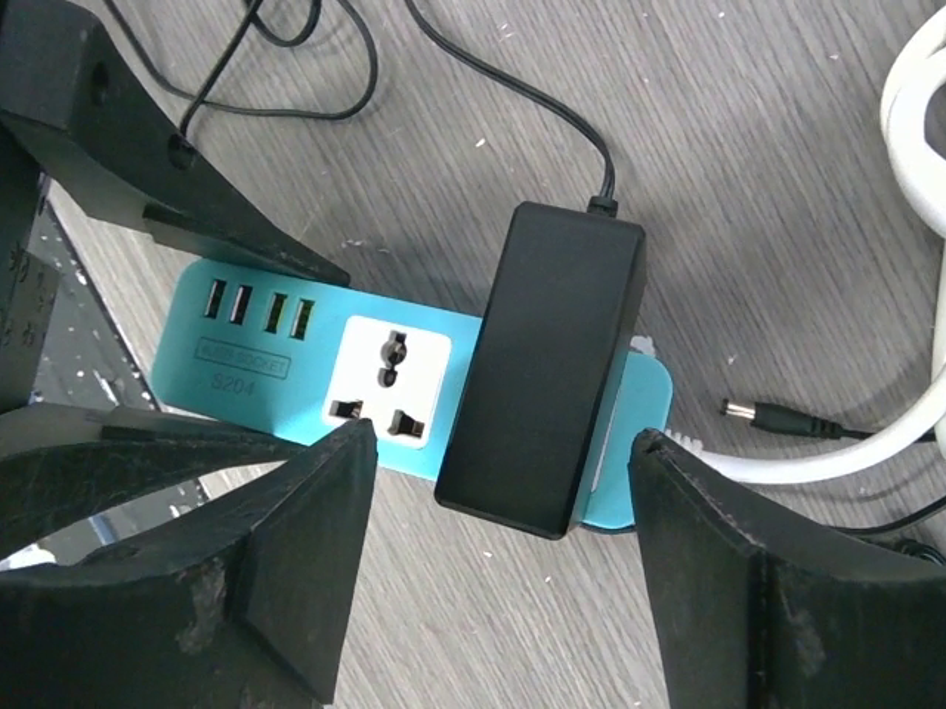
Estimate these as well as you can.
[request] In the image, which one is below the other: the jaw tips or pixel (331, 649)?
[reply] pixel (331, 649)
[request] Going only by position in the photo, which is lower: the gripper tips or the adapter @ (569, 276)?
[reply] the gripper tips
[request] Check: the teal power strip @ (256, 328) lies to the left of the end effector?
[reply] yes
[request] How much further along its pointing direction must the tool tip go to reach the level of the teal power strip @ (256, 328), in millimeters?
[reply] 51
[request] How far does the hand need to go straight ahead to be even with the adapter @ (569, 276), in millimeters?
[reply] 25
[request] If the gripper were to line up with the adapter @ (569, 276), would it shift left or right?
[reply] right
